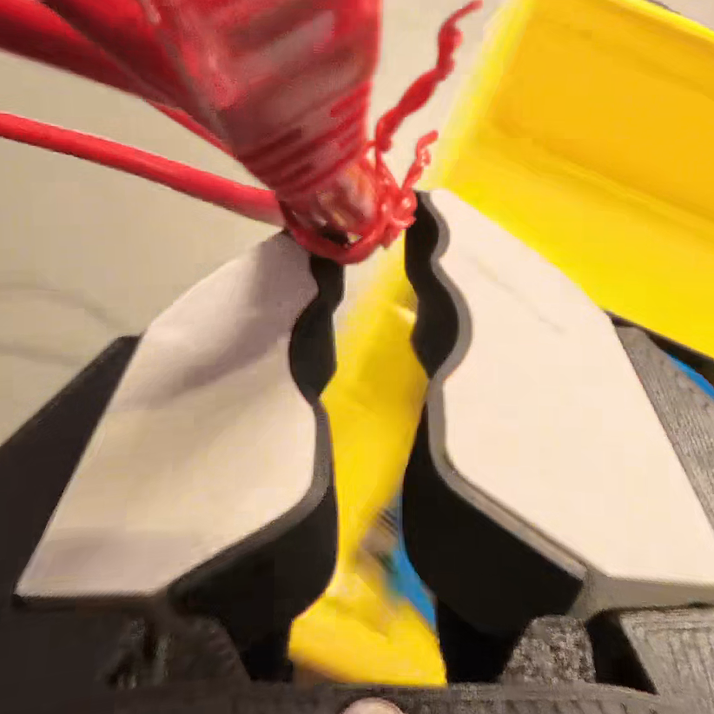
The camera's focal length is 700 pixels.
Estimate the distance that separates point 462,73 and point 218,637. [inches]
Around 15 in.
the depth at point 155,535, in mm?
Around 73 mm.
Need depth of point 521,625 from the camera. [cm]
Around 7 cm.
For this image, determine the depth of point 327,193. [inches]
Around 3 in.
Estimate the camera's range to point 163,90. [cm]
Around 6 cm.
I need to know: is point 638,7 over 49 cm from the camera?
No.
